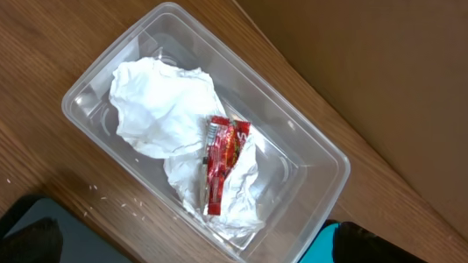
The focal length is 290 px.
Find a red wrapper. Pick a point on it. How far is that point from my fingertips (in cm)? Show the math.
Where the fingertips would meet: pixel (196, 233), depth ≈ 9.5 cm
Red wrapper: pixel (219, 163), depth ≈ 38.9 cm
Ahead = object depth - fingertip depth = 38.9 - 9.5 = 29.4 cm
Right of the fingertips ≈ 2.9 cm
Down from the fingertips ≈ 0.9 cm
Straight-line distance = sqrt(ahead^2 + right^2 + down^2) = sqrt(29.4^2 + 2.9^2 + 0.9^2) = 29.6 cm
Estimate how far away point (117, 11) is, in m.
0.436
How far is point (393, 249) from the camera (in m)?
0.072
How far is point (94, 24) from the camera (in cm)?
42.5
